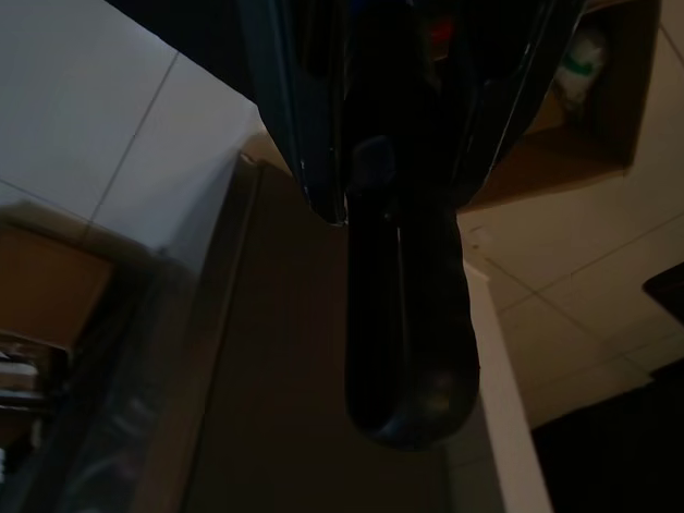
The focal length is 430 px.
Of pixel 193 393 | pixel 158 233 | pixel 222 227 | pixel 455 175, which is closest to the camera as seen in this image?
pixel 455 175

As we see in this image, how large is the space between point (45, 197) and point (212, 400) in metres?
0.77

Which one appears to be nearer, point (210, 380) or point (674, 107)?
point (210, 380)

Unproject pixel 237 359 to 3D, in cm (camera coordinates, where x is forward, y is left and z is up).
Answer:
(59.7, 14.2, -14.1)

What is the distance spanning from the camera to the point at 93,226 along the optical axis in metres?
1.07

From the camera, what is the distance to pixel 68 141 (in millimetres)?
908

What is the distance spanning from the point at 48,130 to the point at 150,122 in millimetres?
217

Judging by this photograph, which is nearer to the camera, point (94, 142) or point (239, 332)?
point (239, 332)

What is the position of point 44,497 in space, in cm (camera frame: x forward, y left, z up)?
(85.2, 58.6, -47.4)

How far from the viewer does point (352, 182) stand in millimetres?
80

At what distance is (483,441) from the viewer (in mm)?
757

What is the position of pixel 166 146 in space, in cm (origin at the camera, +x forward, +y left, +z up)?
(91.1, 36.6, 22.9)

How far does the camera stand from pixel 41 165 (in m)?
0.95

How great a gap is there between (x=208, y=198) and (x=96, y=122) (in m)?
0.27

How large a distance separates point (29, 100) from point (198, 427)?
750mm

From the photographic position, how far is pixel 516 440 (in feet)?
2.56

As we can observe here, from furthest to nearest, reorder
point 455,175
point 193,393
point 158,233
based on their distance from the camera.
point 158,233 → point 193,393 → point 455,175

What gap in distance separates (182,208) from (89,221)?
245 millimetres

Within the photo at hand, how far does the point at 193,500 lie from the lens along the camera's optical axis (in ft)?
1.53

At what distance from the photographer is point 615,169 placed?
770mm

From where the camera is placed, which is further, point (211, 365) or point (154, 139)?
point (154, 139)

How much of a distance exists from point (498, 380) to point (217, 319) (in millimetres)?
557

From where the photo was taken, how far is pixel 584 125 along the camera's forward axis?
856mm
